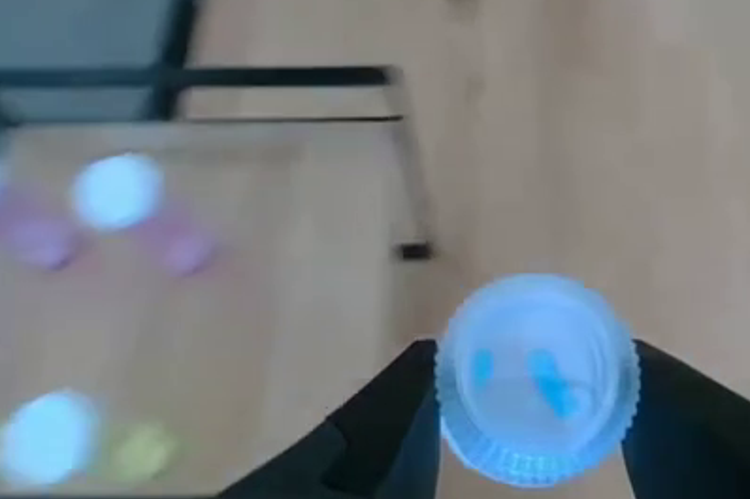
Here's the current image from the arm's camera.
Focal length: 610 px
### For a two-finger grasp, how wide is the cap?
approx. 0.030 m

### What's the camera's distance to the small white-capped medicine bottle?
approx. 0.089 m

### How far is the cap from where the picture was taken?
approx. 0.091 m

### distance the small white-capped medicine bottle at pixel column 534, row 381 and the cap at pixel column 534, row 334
approx. 0.007 m

